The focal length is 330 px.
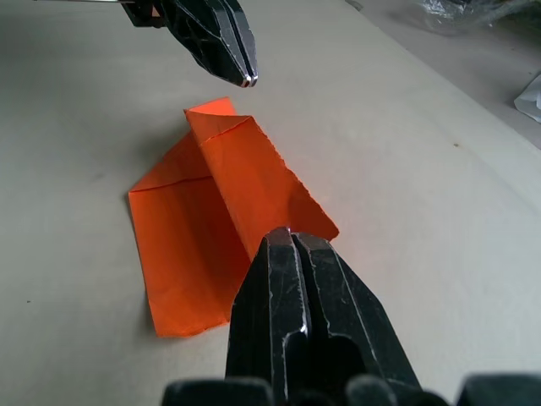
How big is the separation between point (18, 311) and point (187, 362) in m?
0.065

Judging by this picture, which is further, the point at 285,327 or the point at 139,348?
the point at 139,348

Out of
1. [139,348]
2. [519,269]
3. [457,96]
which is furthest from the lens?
[457,96]

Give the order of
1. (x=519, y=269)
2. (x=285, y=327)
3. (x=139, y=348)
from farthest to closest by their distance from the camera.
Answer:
(x=519, y=269) > (x=139, y=348) > (x=285, y=327)

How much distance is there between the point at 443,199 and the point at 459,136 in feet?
0.216

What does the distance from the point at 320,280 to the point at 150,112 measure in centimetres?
16.8

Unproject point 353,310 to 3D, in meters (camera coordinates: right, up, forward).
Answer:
(0.016, -0.021, 0.063)

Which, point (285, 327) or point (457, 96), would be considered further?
point (457, 96)

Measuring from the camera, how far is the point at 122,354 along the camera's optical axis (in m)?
0.114

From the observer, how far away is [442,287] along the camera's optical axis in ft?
0.462

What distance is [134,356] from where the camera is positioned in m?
0.115

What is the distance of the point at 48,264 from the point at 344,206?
5.20 inches

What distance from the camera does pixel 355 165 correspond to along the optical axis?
0.604ft

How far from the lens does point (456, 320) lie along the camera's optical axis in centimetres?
13.2

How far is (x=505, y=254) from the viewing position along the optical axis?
0.157 meters

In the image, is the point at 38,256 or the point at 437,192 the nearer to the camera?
the point at 38,256

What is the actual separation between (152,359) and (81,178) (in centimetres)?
9.6

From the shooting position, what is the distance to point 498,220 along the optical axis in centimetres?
17.1

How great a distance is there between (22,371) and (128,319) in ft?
0.113

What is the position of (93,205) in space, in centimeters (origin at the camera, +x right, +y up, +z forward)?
(-8.2, -0.2, 15.3)

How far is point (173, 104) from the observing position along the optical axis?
0.674ft

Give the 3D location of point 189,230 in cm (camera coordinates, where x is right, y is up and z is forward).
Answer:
(-3.8, -1.4, 15.5)

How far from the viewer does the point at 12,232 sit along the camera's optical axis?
5.47 inches
